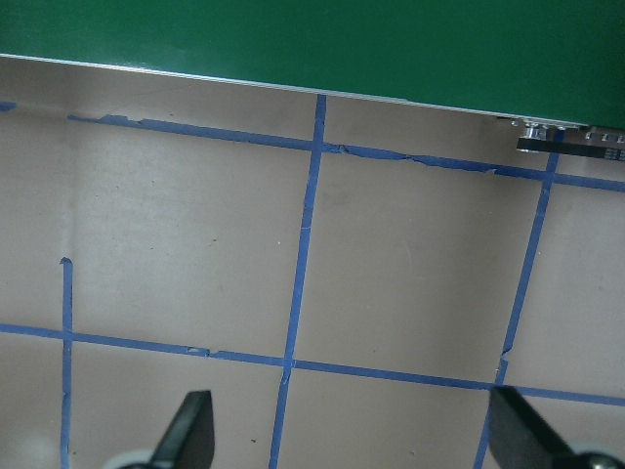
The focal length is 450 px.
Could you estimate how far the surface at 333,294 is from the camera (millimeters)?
482 millimeters
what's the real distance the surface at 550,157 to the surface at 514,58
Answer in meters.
0.131 meters
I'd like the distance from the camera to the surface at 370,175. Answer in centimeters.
45.5 centimeters
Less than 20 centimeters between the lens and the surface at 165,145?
no
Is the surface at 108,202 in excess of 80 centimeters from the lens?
no
